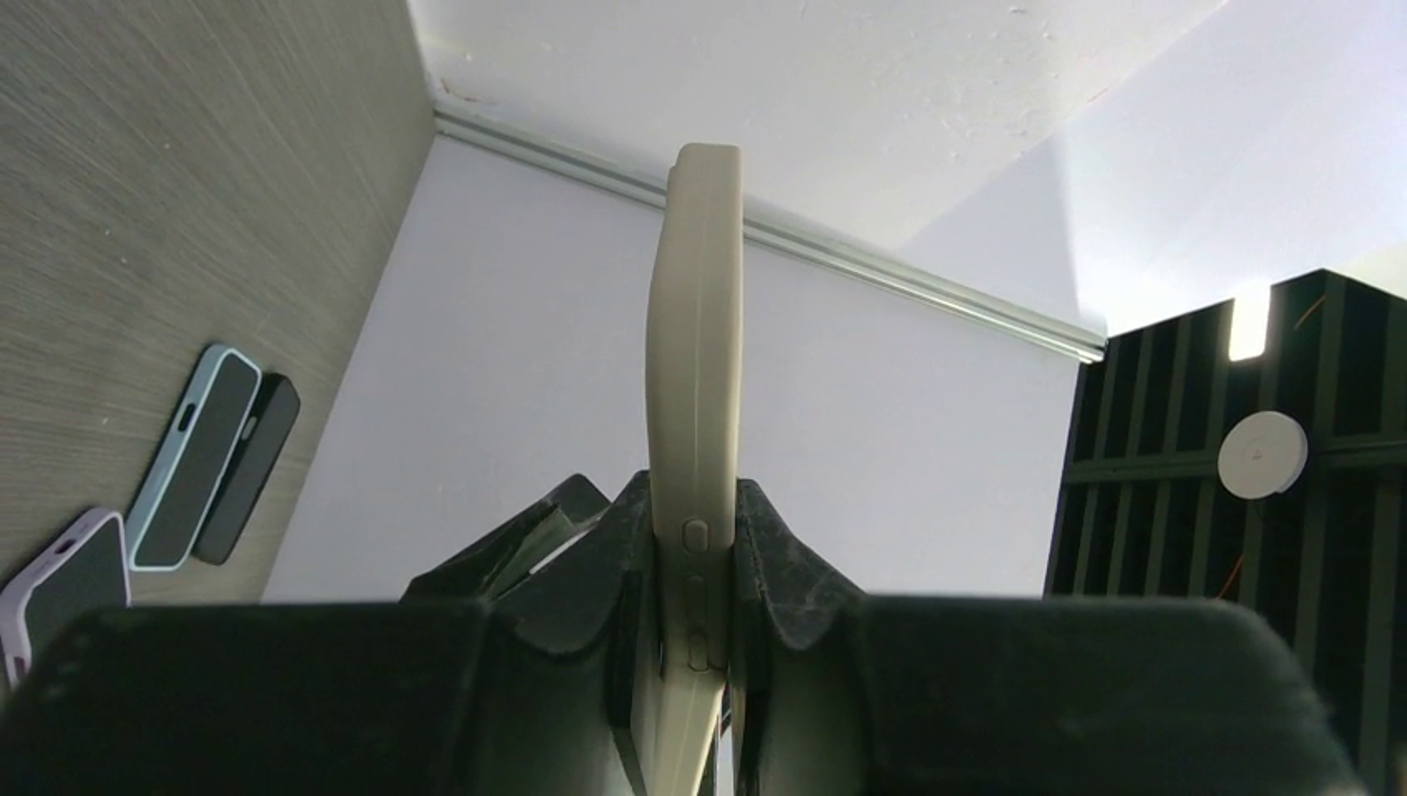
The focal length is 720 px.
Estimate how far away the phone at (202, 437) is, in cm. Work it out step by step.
True span: about 15.2 cm
Edges: (142, 569), (241, 354)
Span in the image = sqrt((241 - 142)^2 + (569 - 354)^2) = 237 px
Depth = focal length * true span / span in the image = 720 * 15.2 / 237 = 46.2 cm
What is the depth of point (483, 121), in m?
0.852
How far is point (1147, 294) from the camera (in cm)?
87.7
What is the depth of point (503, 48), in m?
0.712
